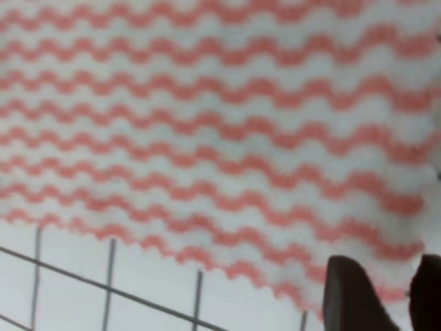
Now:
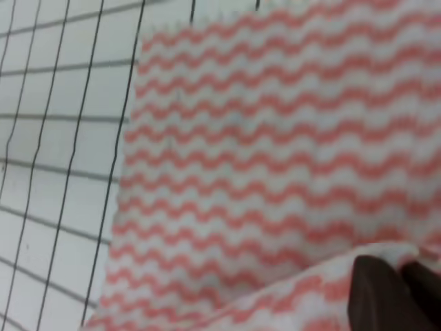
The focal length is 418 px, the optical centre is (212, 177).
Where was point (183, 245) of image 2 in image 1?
[85, 95]
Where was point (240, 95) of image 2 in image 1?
out of view
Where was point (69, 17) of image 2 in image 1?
out of view
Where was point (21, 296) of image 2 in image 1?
out of view
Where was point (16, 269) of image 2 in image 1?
out of view
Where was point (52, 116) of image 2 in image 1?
out of view
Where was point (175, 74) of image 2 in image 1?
out of view
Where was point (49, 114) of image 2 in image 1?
out of view
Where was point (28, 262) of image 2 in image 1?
out of view
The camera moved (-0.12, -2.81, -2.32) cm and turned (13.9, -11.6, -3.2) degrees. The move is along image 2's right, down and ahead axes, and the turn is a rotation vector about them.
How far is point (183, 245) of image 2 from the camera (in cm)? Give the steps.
In image 1: (85, 95)
Lens distortion: small
Corrected for the turn = (85, 95) rotated by (-13.9, 11.6, 3.2) degrees = (177, 195)
Disparity in y = 195 - 245 = -50 px
Pixels from centre = 195 - 177 = 18 px
Depth = (focal length * move down - pixels from centre * move ahead) / disparity = (418 * (-2.81) - 18 * (-2.32)) / (-50) = (-1174.58 - (-41.76)) / (-50) = -1132.82 / (-50) = 22.7 cm
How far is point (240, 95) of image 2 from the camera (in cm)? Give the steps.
In image 1: out of view, so can't triangulate
Depth by eye ≈ 22.2 cm
